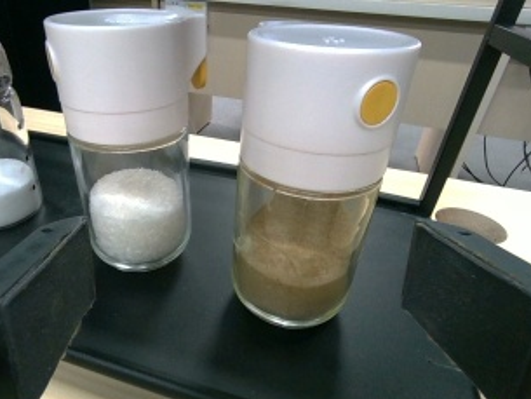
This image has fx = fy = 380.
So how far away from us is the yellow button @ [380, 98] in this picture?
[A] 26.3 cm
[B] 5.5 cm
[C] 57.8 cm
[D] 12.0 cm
D
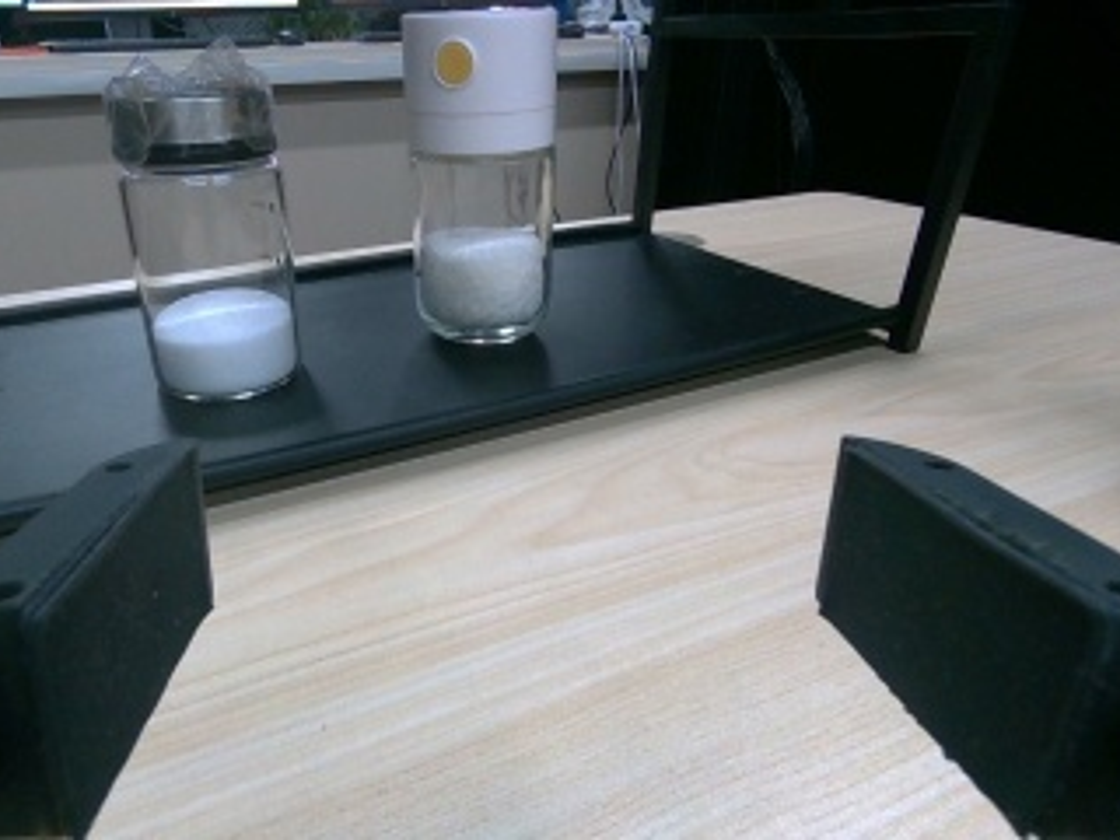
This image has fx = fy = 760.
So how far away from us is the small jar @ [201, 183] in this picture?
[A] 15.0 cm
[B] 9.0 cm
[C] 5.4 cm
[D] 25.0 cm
D
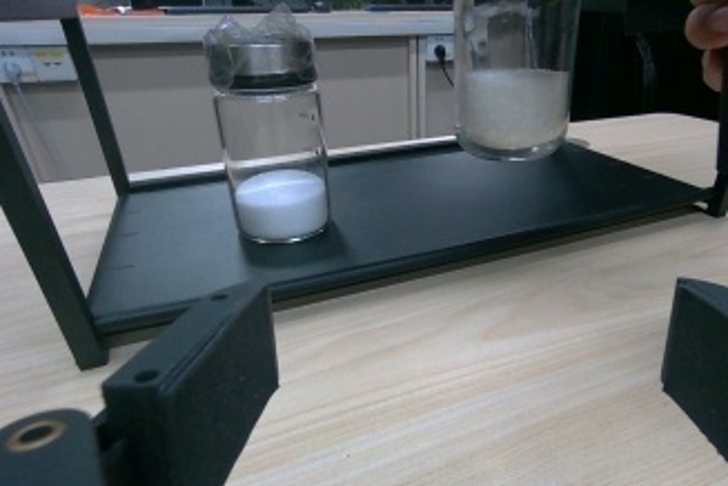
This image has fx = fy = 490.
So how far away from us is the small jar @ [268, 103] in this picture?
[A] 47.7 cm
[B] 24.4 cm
B
